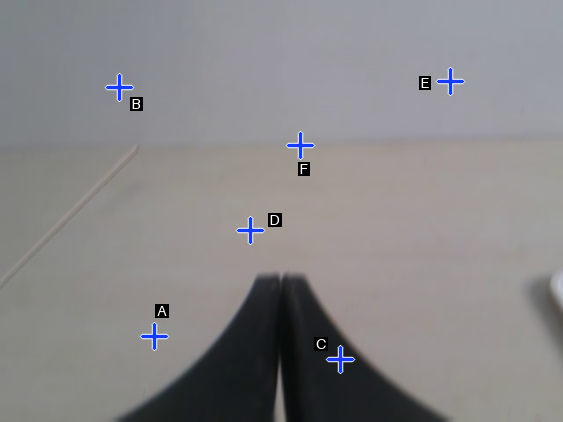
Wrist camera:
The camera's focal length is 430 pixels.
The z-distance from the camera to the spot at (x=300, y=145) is 697 mm.
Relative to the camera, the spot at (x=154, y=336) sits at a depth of 372 mm.
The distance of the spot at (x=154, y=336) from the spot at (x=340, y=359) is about 332 mm.
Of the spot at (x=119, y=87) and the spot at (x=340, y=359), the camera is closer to the spot at (x=340, y=359).
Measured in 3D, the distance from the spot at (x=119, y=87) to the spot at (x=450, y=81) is 504 mm.
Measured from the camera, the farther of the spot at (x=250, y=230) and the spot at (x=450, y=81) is the spot at (x=450, y=81).
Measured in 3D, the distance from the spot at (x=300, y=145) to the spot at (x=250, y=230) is 244 mm.
